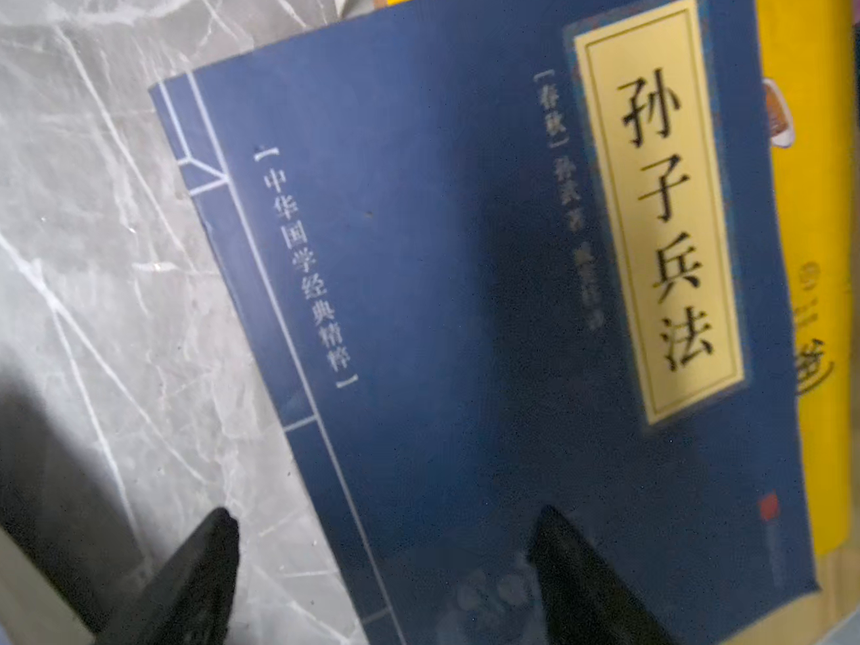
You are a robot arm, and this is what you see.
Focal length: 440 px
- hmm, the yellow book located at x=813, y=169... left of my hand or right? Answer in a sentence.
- The answer is right.
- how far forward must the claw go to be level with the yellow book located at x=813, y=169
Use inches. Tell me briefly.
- 2.9 in forward.
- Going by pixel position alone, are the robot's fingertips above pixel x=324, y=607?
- Yes.
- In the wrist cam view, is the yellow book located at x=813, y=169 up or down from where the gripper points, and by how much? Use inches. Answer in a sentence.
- Offset is 2.2 in up.
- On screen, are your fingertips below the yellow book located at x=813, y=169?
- Yes.
